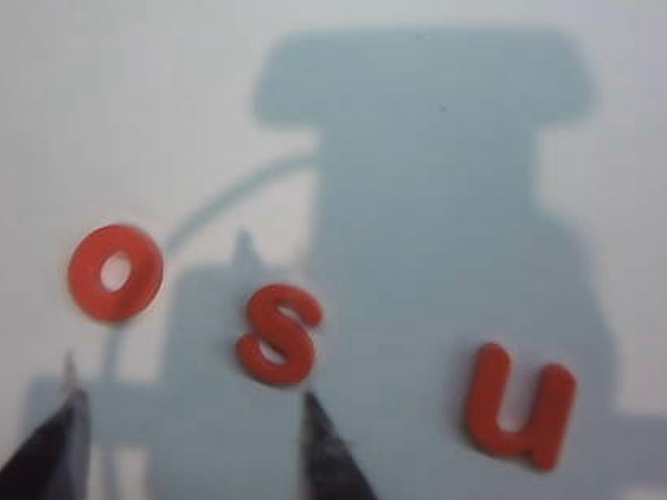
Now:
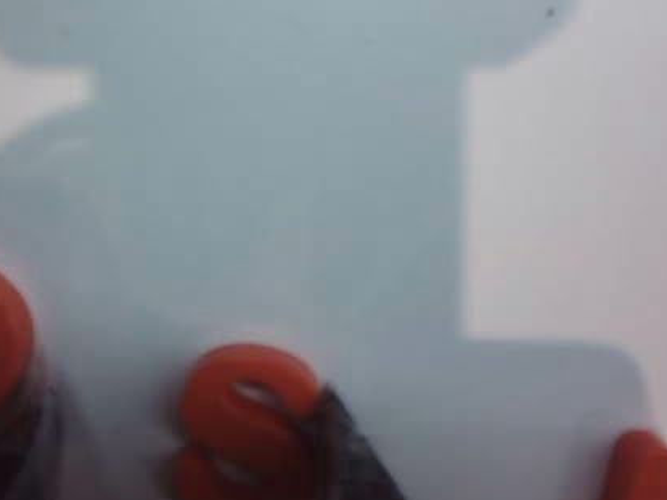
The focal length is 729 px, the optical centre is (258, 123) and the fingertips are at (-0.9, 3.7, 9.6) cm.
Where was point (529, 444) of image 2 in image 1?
[432, 346]
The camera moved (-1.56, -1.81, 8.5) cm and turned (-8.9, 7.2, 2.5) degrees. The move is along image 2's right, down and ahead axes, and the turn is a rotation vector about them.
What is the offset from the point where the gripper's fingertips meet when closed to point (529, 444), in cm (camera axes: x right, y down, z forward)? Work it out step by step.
Same point in image 1: (432, 346)
Lens distortion: small
Without the rotation = (432, 346) rotated by (8.9, -7.2, -2.5) degrees = (340, 218)
Disparity in y = 218 - 444 = -226 px
Pixels from centre = 218 - 123 = 95 px
Depth = (focal length · move down - pixels from centre · move ahead) / disparity = (729 · (-1.81) - 95 · 8.5) / (-226) = (-1319.49 - 807.5) / (-226) = -2126.99 / (-226) = 9.4 cm
Right of the camera = (x - centre x) · depth / focal length = (529 - 258) · 9.4 / 729 = 3.5 cm
Down from the camera = (y - centre y) · depth / focal length = (444 - 123) · 9.4 / 729 = 4.1 cm
Offset = (right, down, depth) - fingertips = (3.5, 4.1, 9.4) - (-0.9, 3.7, 9.6) = (4.4, 0.4, -0.2) cm
If I closed now, would that point be between the fingertips? maybe
